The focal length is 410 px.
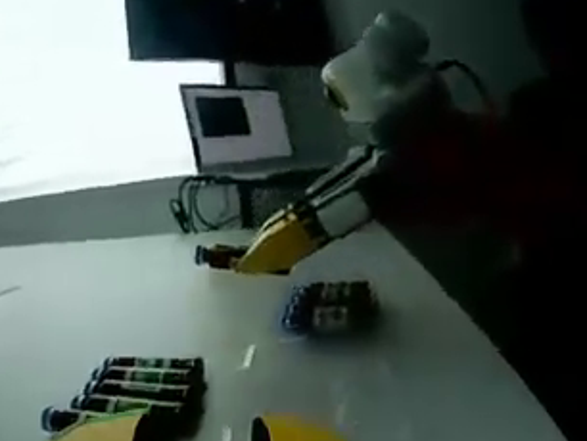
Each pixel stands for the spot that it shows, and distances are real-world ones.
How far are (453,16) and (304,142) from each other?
71.4cm

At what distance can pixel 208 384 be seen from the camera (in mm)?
241

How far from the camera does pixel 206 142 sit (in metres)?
1.04

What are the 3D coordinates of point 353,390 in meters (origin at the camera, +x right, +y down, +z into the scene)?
(0.040, 0.099, 0.227)

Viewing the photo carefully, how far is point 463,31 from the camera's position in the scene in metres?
1.20

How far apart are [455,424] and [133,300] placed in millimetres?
353

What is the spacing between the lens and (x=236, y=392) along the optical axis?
0.23 metres

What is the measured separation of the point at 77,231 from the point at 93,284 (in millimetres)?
1236

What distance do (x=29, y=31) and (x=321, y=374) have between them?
6.641 ft

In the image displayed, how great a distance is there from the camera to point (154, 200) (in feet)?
4.97

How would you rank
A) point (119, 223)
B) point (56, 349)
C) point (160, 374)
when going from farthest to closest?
point (119, 223) > point (56, 349) > point (160, 374)

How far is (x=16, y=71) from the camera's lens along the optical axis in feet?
4.97

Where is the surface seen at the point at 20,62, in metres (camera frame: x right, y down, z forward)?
(-1.234, -0.804, 1.509)

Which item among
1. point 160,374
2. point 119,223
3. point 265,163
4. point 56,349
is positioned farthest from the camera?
point 119,223

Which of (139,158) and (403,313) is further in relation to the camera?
(139,158)

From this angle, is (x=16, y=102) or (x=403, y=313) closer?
(x=403, y=313)

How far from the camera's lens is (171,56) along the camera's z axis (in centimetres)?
100.4

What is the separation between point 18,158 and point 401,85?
6.113 ft

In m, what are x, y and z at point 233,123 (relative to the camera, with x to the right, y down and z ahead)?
(-0.163, -0.275, 1.124)

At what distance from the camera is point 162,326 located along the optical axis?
337 millimetres

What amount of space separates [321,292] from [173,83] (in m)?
1.37

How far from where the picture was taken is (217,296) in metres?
0.42

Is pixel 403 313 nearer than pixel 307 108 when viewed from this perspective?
Yes
